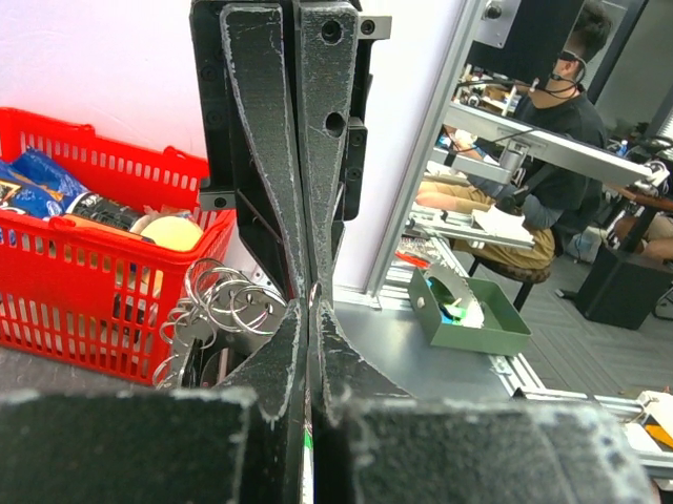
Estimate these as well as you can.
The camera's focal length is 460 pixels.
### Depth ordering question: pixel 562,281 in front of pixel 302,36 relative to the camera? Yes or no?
No

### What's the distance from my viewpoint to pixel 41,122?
About 0.73 meters

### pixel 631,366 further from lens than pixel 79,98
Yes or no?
Yes

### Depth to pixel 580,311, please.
About 3.07 meters

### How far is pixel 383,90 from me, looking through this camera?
About 0.79 meters

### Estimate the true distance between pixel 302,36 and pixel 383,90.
About 0.66 meters

